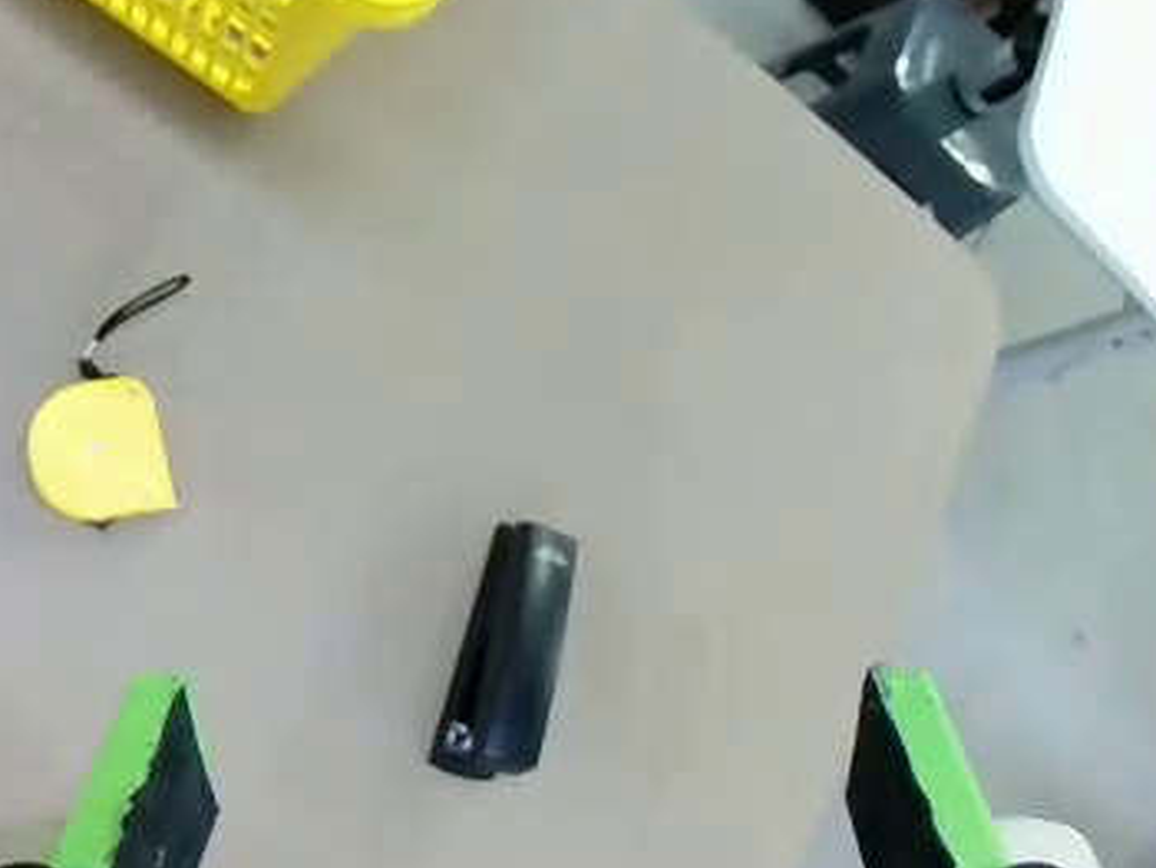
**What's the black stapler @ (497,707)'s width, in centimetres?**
4.5 centimetres

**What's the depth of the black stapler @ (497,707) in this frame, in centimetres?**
49.6 centimetres

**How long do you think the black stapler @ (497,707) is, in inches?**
4.6 inches

